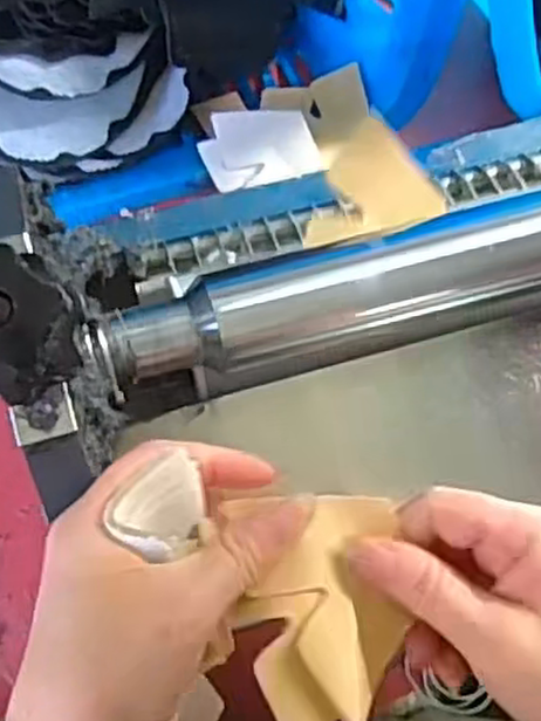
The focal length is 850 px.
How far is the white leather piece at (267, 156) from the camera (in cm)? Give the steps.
Opposite edges: (197, 151), (319, 152)
Real size: about 7.9 cm
Apparent size = sqrt((319 - 197)^2 + (152 - 151)^2) = 122 px
Depth = focal length * real size / apparent size = 850 * 7.9 / 122 = 55.0 cm
